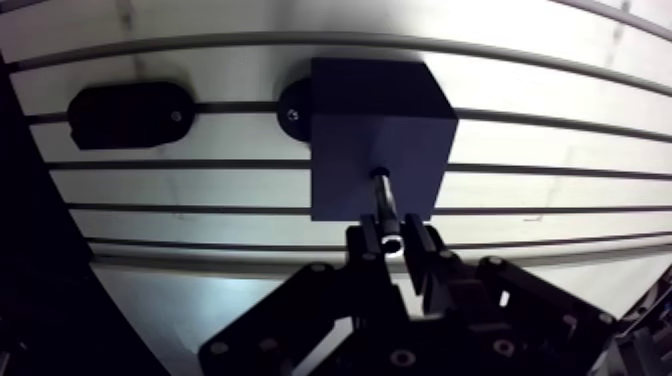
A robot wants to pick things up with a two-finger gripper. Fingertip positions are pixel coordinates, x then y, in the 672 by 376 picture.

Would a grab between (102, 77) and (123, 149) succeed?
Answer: Yes

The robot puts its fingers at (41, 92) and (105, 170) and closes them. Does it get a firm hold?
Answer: No

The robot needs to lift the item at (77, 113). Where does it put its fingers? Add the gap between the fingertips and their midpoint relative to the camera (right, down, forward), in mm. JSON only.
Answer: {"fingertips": [[106, 74], [135, 151]], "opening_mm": 67, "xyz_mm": [-145, -56, 247]}

